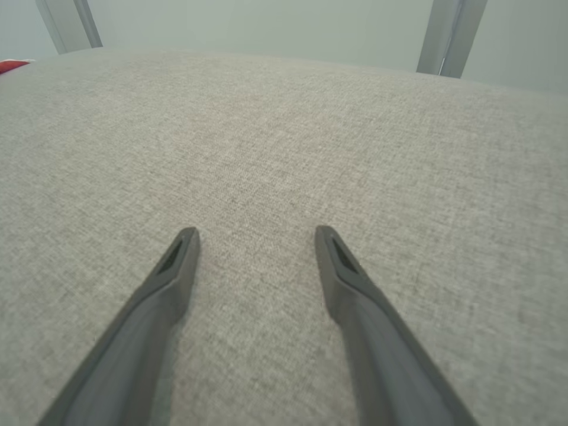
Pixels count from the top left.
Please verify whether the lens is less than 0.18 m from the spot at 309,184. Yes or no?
Yes.
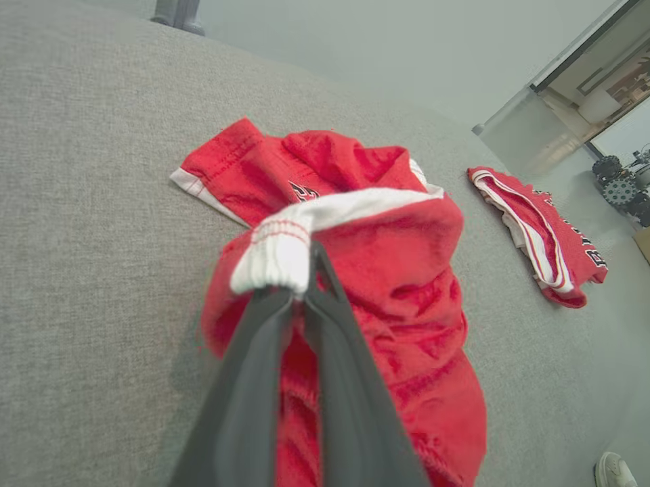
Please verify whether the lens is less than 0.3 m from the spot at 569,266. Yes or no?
No.
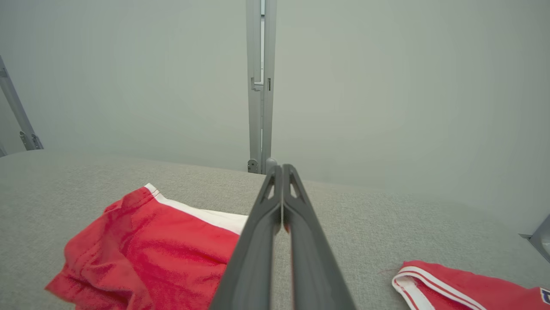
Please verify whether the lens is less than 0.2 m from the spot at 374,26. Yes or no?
No.
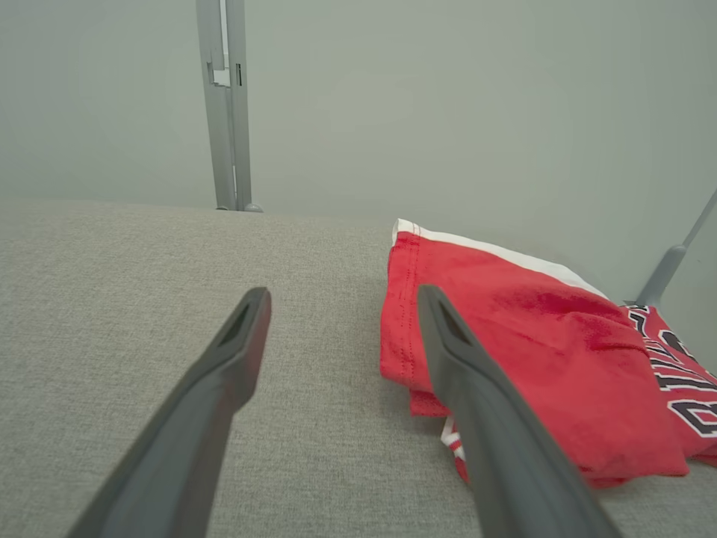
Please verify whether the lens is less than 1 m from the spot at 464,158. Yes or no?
Yes.
